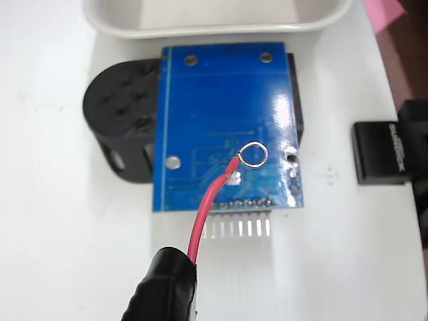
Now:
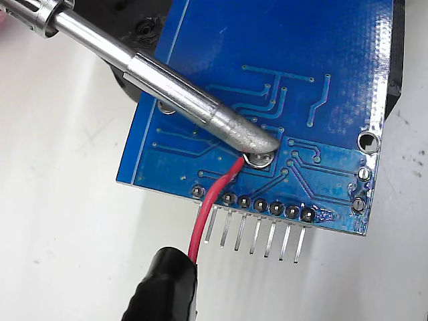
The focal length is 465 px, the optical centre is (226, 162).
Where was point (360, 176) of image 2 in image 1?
[291, 176]
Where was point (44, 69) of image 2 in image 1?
[49, 170]
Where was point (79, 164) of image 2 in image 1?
[96, 231]
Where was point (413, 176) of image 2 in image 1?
[326, 186]
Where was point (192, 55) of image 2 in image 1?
[179, 132]
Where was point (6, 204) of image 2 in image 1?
[43, 271]
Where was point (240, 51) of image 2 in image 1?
[207, 125]
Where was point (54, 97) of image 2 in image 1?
[63, 188]
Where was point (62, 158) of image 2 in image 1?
[82, 229]
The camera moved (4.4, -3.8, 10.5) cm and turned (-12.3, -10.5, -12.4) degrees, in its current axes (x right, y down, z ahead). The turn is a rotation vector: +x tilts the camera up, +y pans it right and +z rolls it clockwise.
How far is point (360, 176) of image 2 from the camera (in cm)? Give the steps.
Same point in image 1: (291, 176)
Lens distortion: too large to triangulate
Estimated depth ≈ 14.3 cm
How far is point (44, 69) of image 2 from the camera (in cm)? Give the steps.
Same point in image 1: (49, 170)
Lens distortion: too large to triangulate
Estimated depth ≈ 26.4 cm
